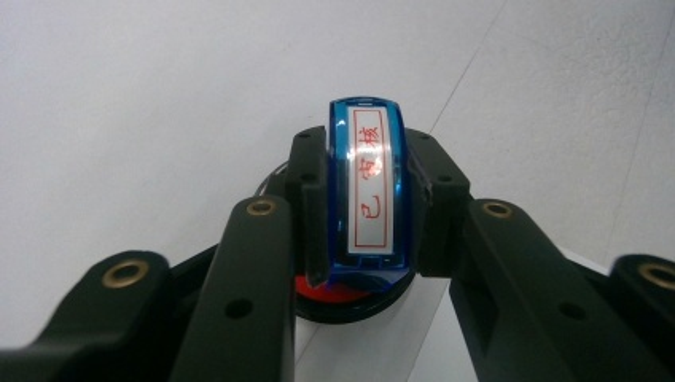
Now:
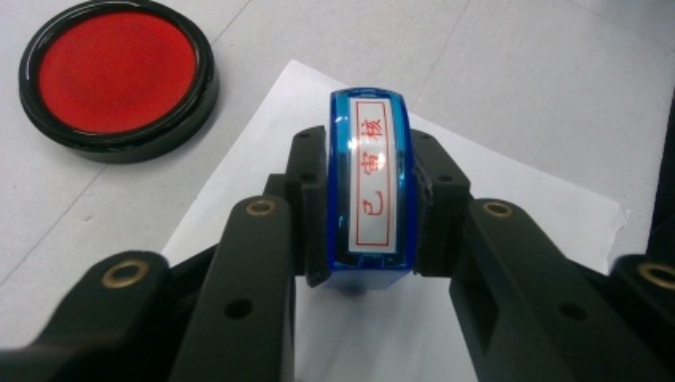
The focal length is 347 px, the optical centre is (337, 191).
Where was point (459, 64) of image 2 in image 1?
[640, 209]
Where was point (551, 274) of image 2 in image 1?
on the gripper
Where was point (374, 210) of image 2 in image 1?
moved
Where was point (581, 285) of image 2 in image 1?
on the gripper
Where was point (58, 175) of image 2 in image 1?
hidden
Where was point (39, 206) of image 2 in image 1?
hidden
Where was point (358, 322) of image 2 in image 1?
out of view
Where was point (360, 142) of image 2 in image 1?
moved
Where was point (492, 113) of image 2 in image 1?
out of view
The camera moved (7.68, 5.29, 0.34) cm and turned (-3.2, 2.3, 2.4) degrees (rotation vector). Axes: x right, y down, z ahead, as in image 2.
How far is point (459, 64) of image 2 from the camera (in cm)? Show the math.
Same point in image 1: (640, 209)
Lens distortion: small
With the camera's turn undone = (640, 209) rotated by (3.2, -2.3, -2.4) degrees = (616, 177)
Shift in x = 616 - 459 = 157 px
Pixels from centre = 616 - 337 = 279 px
Depth = (focal length · move right - pixels from centre · move ahead) / shift = (347 · 7.68 - 279 · 0.34) / 157 = (2664.96 - 94.86) / 157 = 2570.1 / 157 = 16.4 cm
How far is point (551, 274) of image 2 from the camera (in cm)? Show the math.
Same point in image 1: it moves with the camera, so can't triangulate
Estimated depth ≈ 6.0 cm
